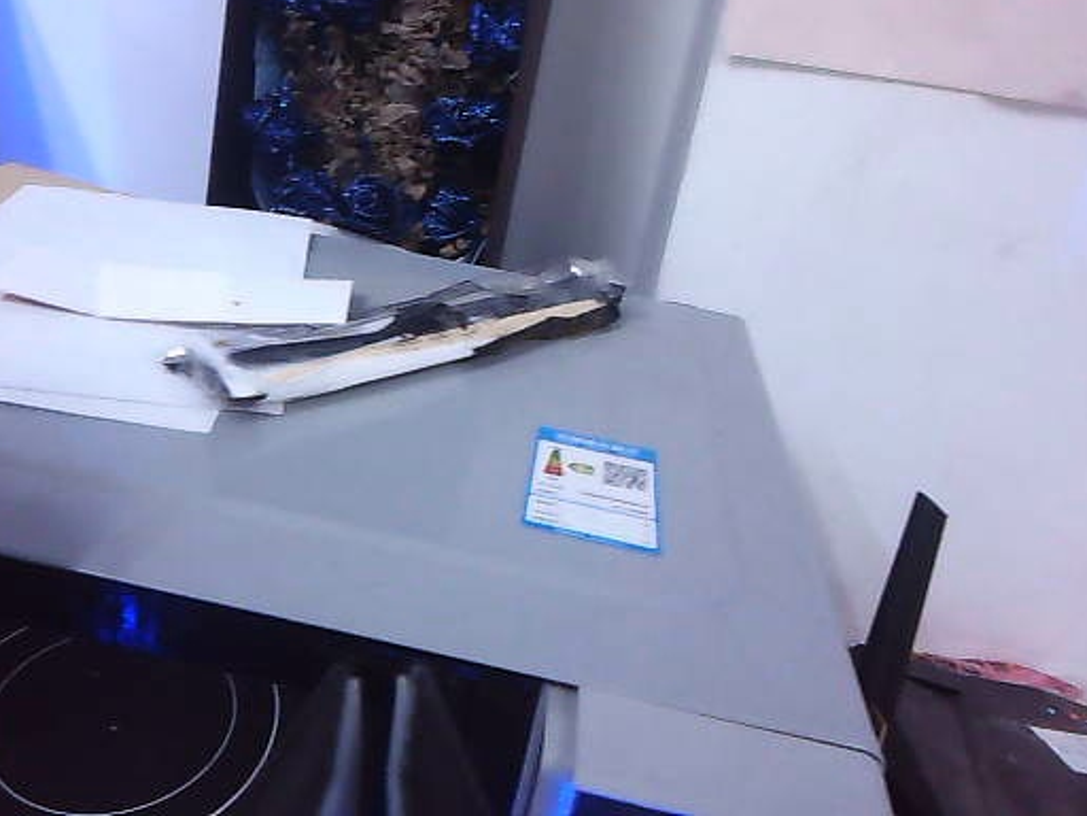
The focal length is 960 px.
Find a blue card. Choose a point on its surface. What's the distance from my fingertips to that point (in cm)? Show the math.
Where the fingertips would meet: pixel (378, 678), depth ~ 9.6 cm
Blue card: pixel (595, 485), depth ~ 33.2 cm
Forward = object depth - fingertip depth = 33.2 - 9.6 = 23.6 cm
Right of the fingertips ~ 5.3 cm
Down from the fingertips ~ 2.6 cm
Total distance = sqrt(forward**2 + right**2 + down**2) = sqrt(23.6**2 + 5.3**2 + 2.6**2) = 24.3 cm
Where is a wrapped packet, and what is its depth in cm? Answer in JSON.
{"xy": [395, 330], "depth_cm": 39.9}
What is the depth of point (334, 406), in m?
0.352
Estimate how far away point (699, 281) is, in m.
0.626
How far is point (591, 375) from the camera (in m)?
0.410
